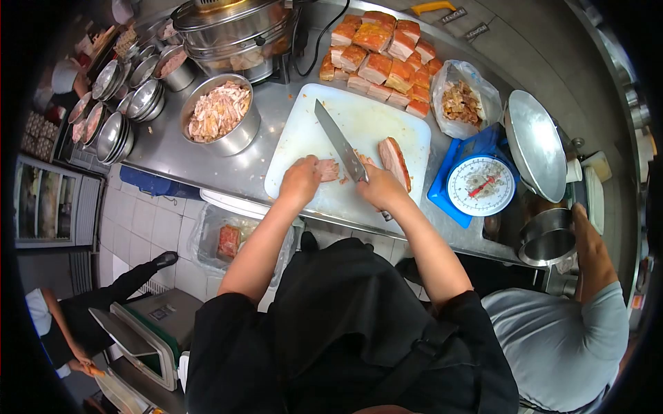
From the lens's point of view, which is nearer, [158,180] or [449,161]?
[449,161]

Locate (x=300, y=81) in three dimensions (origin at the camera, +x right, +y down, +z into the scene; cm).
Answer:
(-12.0, -39.3, 55.9)

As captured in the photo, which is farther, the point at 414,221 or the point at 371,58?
the point at 371,58

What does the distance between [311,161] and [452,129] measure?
44.8cm

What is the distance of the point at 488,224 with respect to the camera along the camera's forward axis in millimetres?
984

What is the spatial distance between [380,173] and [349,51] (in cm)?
36.8

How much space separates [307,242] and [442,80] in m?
1.217

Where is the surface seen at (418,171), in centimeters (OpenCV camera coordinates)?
(21.4, -10.4, 54.4)

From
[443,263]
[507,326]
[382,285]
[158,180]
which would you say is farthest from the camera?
[158,180]

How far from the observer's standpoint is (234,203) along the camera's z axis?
3.120 feet

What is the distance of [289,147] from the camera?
0.493 meters

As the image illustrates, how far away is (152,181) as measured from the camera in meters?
0.722

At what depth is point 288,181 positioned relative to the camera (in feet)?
1.323

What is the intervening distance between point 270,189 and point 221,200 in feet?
2.079

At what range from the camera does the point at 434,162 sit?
0.593 metres

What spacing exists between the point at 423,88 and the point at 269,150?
51.4 cm

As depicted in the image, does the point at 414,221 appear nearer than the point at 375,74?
Yes

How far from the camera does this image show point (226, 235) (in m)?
1.270

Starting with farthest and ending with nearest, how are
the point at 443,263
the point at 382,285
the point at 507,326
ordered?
the point at 507,326 → the point at 443,263 → the point at 382,285

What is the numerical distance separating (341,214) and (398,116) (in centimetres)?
32.6

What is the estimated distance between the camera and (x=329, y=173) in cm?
49.8

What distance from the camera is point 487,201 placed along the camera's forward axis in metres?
0.500

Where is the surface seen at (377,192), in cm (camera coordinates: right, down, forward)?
(6.7, -3.0, 37.8)
